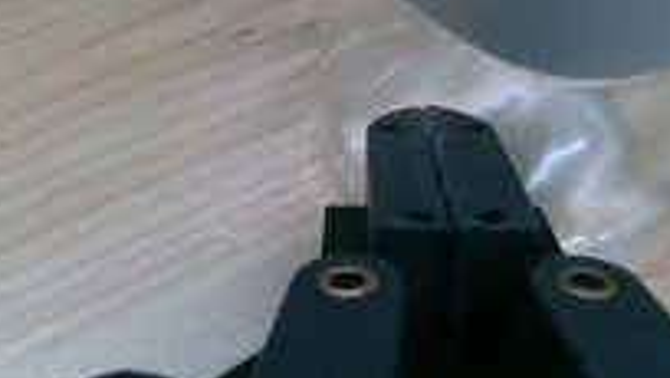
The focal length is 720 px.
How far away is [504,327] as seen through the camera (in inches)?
3.31

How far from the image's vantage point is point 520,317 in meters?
0.077

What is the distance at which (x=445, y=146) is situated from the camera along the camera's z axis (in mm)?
109

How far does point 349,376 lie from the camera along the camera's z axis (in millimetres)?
61

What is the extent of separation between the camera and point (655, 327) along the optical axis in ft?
0.219

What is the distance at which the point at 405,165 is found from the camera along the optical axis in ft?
0.324

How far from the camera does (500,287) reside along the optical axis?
3.25 inches

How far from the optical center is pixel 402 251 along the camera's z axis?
0.272 feet

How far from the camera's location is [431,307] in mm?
84

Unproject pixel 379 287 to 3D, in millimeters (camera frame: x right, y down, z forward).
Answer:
(5, 10, 74)
